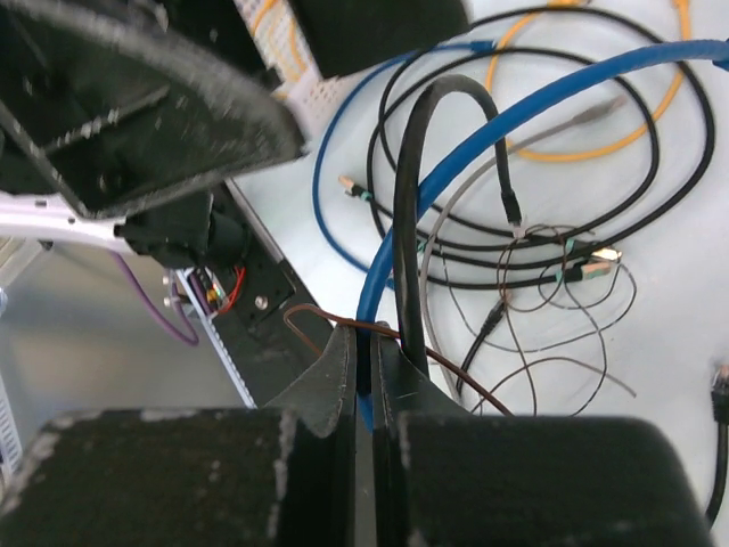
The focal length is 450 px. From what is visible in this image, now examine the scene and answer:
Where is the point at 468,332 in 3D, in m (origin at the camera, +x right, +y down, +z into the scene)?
(0.091, 0.051, 0.407)

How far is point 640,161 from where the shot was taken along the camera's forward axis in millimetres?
380

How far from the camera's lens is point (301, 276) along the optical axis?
1.606 feet

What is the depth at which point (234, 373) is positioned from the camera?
49.4 centimetres

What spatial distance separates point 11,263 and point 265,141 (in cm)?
78.4

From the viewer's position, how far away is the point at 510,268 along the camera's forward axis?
1.303ft

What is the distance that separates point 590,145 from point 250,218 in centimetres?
36.8

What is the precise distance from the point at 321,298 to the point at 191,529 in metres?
0.45

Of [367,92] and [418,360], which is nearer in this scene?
[418,360]

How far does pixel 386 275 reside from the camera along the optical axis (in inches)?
4.99

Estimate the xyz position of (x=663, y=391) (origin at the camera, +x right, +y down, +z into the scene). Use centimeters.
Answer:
(22.8, 8.9, 34.2)

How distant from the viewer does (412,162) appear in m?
0.12

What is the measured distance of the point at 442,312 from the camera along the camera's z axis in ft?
1.38

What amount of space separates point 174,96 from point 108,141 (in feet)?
0.14

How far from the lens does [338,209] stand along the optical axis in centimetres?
48.7

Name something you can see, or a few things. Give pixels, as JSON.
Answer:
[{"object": "black cable", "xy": [410, 205]}, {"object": "loose yellow cable", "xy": [638, 137]}, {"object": "blue cable", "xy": [547, 103]}]

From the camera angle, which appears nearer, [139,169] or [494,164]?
[139,169]

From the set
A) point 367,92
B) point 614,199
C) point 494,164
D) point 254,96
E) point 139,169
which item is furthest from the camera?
point 367,92
